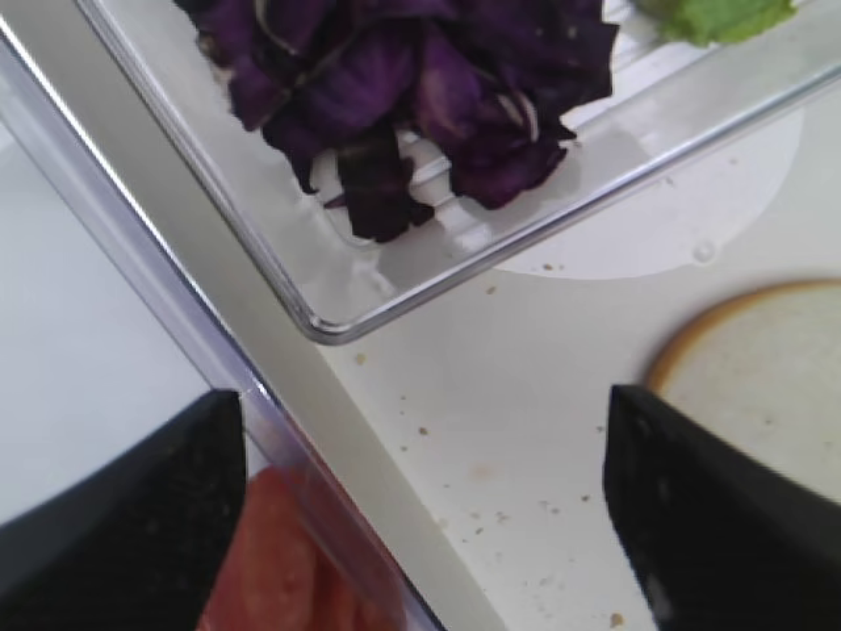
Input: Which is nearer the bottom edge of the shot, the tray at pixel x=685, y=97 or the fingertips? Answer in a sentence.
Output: The fingertips are closer to the bottom edge than the tray at pixel x=685, y=97.
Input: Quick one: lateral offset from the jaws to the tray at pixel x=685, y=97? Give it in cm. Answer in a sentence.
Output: Taken left-right from the claw, the tray at pixel x=685, y=97 is located 7.0 cm right.
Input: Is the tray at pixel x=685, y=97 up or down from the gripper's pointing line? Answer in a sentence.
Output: In the end effector's frame, the vertical direction toward the tray at pixel x=685, y=97 is up.
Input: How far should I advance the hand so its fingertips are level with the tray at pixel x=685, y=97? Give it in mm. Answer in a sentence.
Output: The tray at pixel x=685, y=97 lies ahead of the gripper tips, along the gripper axis, by 76 mm.
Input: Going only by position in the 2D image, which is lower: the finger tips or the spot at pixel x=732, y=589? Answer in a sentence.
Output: In the 2D image, the spot at pixel x=732, y=589 appears lower than the finger tips.
